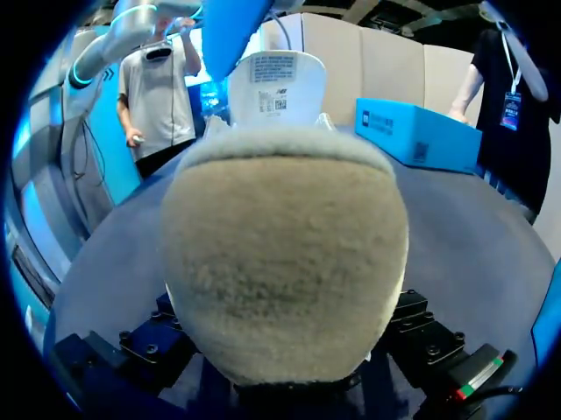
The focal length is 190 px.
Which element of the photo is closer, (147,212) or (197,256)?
(197,256)

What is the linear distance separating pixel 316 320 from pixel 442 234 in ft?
0.719

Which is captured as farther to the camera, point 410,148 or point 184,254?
point 410,148

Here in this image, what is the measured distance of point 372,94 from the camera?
1551mm

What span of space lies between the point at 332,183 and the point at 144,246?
241 mm

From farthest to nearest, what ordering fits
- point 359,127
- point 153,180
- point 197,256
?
point 359,127, point 153,180, point 197,256

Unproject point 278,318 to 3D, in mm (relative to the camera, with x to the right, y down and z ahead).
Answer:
(-4, 27, 43)

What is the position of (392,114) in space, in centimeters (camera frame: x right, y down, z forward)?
(24.4, -24.8, 35.5)

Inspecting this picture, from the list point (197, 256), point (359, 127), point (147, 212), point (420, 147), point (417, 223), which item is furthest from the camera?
point (359, 127)

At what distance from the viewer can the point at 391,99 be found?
1553 mm

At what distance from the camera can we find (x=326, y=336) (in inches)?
1.76

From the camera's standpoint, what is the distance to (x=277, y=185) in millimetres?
43

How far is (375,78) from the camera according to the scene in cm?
143.9

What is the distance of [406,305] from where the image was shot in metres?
0.060

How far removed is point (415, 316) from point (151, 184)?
490mm

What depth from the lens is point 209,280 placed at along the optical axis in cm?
4.1

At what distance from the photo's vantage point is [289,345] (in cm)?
4.3

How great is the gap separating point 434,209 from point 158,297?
35.2 cm

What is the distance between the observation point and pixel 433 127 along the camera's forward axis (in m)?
0.284

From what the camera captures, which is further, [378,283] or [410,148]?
[410,148]

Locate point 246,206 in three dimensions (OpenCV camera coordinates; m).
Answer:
(-0.011, -0.002, 0.042)

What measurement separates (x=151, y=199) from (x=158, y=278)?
0.684ft

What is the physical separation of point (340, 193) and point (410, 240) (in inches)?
6.92
